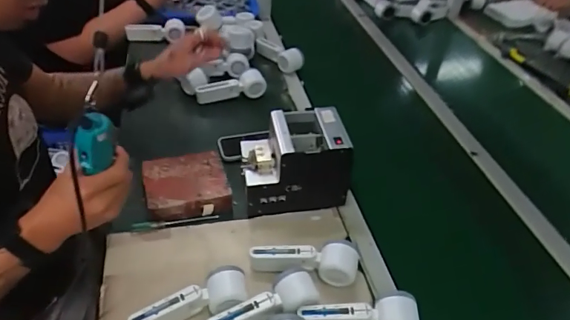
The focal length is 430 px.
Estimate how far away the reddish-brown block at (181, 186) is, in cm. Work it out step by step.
Edge pixels: (144, 192), (228, 180)
Actual size ≈ 15.8 cm
Apparent size = √((228 - 144)² + (192 - 180)²) = 85 px
Distance = focal length × actual size / apparent size = 430 × 15.8 / 85 = 79.9 cm
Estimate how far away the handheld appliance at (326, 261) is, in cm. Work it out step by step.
Edge pixels: (250, 263), (358, 263)
Actual size ≈ 17.0 cm
Apparent size = 358 - 250 = 108 px
Distance = focal length × actual size / apparent size = 430 × 17.0 / 108 = 67.7 cm
